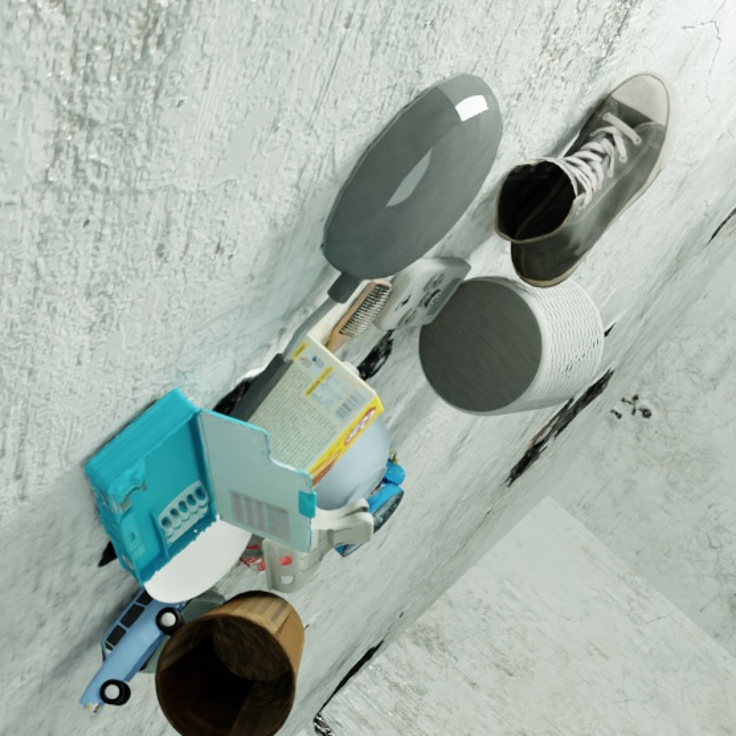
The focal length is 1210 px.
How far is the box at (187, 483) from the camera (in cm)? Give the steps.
Endpoints: (116, 556), (311, 478)
Physical size ≈ 16.5 cm
Size in pixels = √((311 - 116)² + (556 - 478)²) = 210 px
Depth = focal length · physical size / size in pixels = 1210 · 16.5 / 210 = 95.1 cm
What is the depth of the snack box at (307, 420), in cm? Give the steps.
Endpoints: (350, 364), (280, 463)
Physical size ≈ 10.3 cm
Size in pixels = √((350 - 280)² + (463 - 364)²) = 121 px
Depth = focal length · physical size / size in pixels = 1210 · 10.3 / 121 = 103.0 cm
